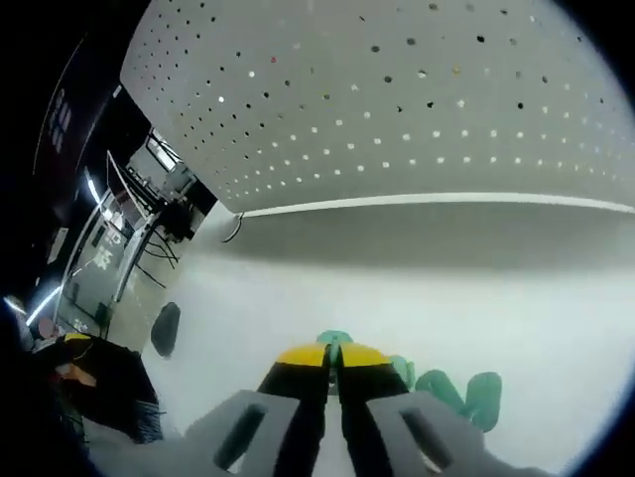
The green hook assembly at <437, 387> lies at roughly 0.09 metres from the camera.
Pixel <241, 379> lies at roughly 0.17 metres from the camera.
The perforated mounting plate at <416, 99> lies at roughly 0.12 metres from the camera.
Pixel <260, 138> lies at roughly 0.19 metres from the camera.
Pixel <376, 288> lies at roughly 0.17 metres from the camera.
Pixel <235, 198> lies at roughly 0.31 metres from the camera.
